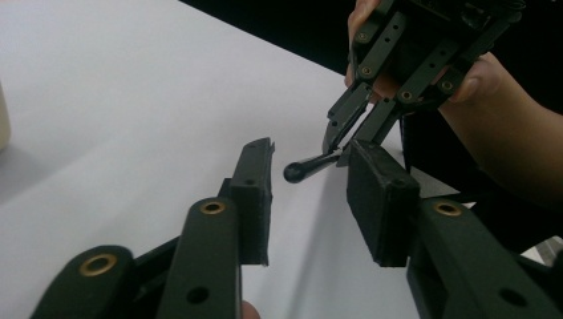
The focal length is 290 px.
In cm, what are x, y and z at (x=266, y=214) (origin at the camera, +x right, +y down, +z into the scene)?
(-0.4, 1.5, 8.1)

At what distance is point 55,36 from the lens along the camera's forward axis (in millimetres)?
302

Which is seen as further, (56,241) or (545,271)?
(56,241)

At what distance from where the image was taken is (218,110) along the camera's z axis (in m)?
0.305

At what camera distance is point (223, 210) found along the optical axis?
7.3 centimetres

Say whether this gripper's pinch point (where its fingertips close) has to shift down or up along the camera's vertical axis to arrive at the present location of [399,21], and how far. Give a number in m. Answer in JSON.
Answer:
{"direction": "up", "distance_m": 0.078}

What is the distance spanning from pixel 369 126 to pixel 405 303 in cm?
14.1

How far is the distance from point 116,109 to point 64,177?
0.086 meters

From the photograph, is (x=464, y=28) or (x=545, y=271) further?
(x=464, y=28)

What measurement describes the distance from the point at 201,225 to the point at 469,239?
0.058m

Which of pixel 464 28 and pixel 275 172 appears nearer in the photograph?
pixel 464 28

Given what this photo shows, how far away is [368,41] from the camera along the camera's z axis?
0.519ft

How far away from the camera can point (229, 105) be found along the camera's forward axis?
0.320m

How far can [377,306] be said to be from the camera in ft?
0.638

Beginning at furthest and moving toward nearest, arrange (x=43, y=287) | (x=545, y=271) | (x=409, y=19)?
1. (x=409, y=19)
2. (x=43, y=287)
3. (x=545, y=271)

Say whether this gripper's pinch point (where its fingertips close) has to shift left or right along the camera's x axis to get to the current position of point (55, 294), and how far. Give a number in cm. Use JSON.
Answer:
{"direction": "left", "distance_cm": 4.8}

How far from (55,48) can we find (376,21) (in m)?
0.309

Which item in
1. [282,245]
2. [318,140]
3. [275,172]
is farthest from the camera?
[318,140]

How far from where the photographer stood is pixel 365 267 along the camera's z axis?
215 millimetres

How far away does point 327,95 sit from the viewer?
42.8cm

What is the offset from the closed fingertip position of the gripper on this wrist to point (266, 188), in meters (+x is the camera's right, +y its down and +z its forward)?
(-0.014, 0.006, -0.031)

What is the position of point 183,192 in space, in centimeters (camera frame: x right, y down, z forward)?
(-7.1, 2.4, 21.0)

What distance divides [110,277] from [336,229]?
0.201 metres

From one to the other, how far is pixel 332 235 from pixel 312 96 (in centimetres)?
23.5

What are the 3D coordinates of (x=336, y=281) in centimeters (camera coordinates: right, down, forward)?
(3.8, 8.4, 19.8)

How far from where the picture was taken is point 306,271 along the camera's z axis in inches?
7.70

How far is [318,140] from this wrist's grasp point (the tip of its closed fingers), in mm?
221
